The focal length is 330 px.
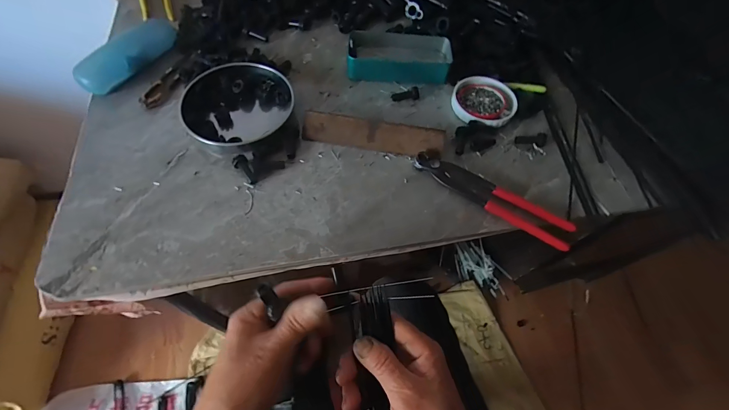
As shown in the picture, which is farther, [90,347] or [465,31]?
[90,347]

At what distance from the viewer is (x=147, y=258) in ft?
1.132

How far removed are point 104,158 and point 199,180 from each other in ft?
0.394

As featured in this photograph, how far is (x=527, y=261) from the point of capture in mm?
1036

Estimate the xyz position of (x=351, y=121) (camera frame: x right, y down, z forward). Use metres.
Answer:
(-0.017, -0.108, 0.427)

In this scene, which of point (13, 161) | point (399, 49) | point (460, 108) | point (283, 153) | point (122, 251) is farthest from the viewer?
point (13, 161)

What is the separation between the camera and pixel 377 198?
0.395m

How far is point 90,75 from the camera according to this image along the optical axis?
1.468 feet

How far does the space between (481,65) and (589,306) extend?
3.481 feet

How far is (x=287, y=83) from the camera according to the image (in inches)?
17.59

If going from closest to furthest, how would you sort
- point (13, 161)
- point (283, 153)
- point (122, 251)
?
point (122, 251) < point (283, 153) < point (13, 161)

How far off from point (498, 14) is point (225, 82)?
0.474 meters

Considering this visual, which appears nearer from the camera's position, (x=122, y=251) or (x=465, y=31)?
(x=122, y=251)

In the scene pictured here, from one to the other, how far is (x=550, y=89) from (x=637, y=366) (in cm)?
113.1

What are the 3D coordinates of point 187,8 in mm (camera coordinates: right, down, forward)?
(-296, -329, 554)

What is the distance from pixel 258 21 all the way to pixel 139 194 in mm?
345

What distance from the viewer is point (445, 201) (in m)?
0.398

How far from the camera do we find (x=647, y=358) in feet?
3.634

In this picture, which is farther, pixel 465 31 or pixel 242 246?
pixel 465 31

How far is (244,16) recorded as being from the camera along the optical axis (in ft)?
1.794

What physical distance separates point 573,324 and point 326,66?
118.3 cm

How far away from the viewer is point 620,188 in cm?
42.9

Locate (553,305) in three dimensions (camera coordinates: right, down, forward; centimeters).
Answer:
(66.7, 35.3, 116.7)
